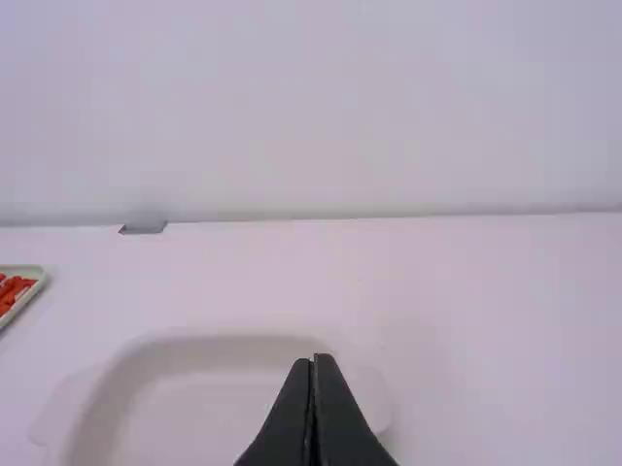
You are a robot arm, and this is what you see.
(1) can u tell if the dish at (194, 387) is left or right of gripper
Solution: left
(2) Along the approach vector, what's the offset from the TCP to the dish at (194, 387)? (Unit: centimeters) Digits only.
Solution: 16.1
